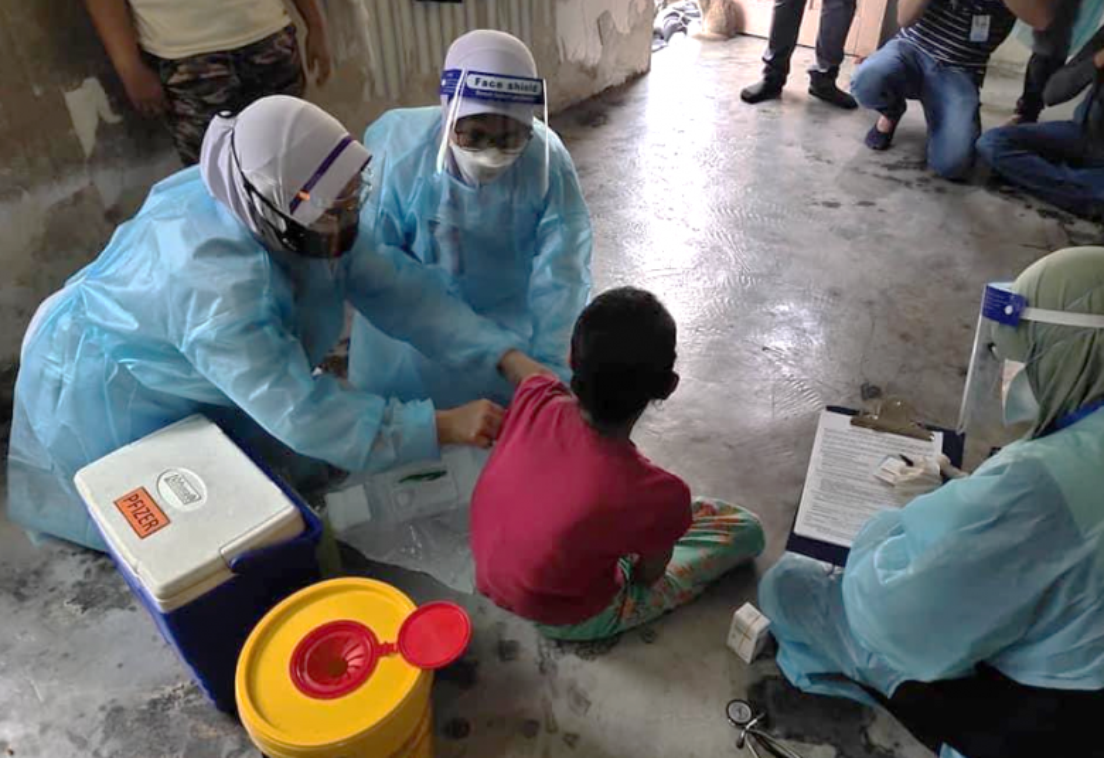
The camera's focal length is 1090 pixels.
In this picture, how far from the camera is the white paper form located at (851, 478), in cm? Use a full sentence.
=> The white paper form located at (851, 478) sits 168 centimeters from the camera.
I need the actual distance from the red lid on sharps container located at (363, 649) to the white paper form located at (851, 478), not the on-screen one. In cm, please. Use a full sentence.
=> Between the red lid on sharps container located at (363, 649) and the white paper form located at (851, 478), the distance is 80 centimeters.
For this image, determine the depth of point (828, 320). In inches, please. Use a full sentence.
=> The distance between the lens and point (828, 320) is 89 inches.
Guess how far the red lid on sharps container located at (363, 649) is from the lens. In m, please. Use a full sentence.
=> Seen from the camera, the red lid on sharps container located at (363, 649) lies at a depth of 1.30 meters.
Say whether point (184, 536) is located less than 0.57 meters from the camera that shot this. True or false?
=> False
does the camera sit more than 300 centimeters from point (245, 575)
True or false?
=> False
